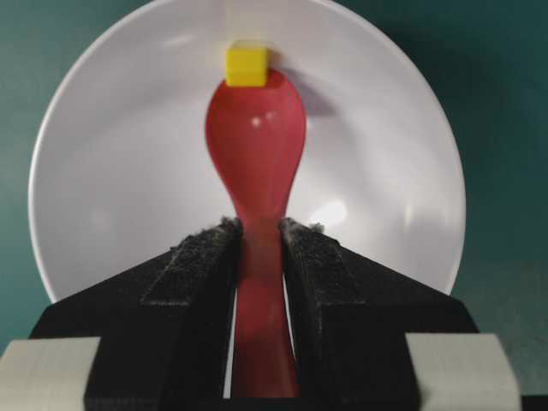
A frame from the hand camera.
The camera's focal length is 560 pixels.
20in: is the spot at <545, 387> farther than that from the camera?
Nope.
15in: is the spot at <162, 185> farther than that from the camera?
Nope.
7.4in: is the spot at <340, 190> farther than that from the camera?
Yep.
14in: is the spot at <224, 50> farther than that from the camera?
Nope.
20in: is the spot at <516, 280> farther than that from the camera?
Nope.
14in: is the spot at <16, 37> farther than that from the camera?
Nope.
